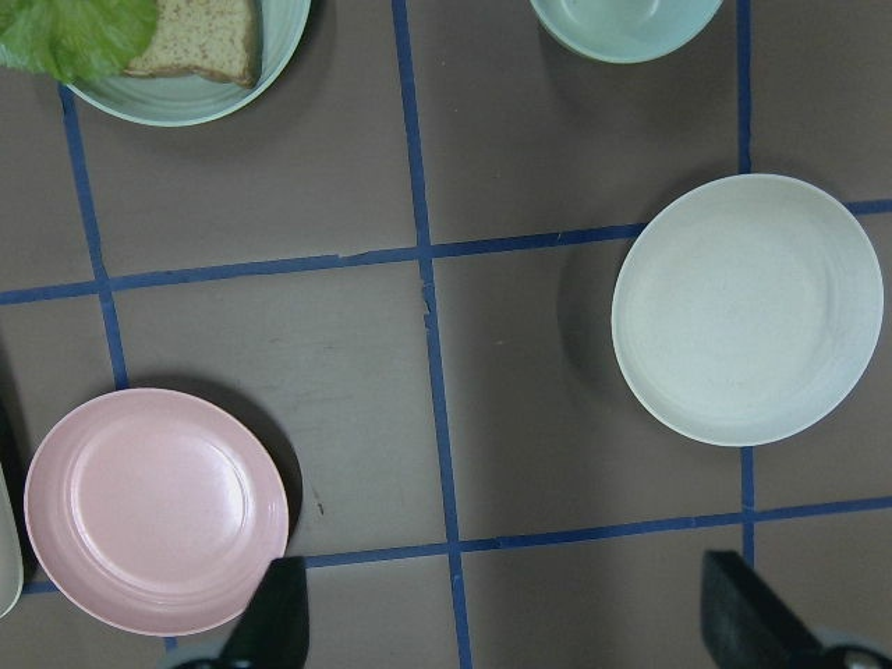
### The white plate seen at (746, 311) fixed: must the gripper move left to align with it? (Y/N)
N

### On screen, must the pink plate seen at (158, 509) move down or up to reach the white plate seen at (746, 311)?
up

### is the robot's gripper to the right of the pink plate seen at (158, 509)? (Y/N)
Y

